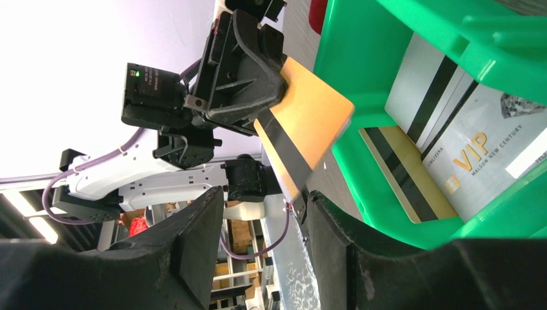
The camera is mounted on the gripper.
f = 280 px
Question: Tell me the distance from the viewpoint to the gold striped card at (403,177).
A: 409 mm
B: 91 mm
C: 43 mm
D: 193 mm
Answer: D

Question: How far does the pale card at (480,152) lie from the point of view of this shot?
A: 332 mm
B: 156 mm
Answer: B

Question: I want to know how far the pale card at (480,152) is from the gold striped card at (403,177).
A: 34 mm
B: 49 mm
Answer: B

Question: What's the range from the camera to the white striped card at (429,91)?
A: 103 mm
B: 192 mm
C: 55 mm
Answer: B

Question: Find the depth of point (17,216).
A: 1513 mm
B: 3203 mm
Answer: B

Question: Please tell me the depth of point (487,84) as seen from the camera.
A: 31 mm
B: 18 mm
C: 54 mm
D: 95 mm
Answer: D

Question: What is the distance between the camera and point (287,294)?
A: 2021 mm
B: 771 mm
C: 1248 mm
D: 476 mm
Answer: B

